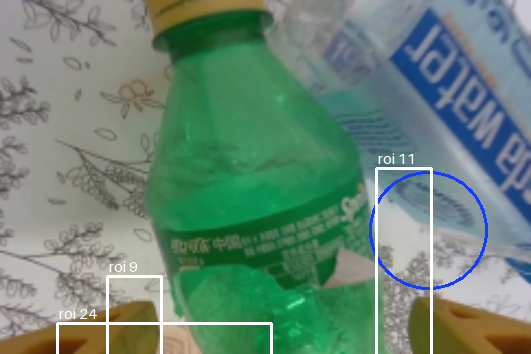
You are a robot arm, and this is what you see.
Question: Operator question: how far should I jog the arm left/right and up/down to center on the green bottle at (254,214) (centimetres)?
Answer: Left: 0.6 centimeters and up: 3.5 centimeters.

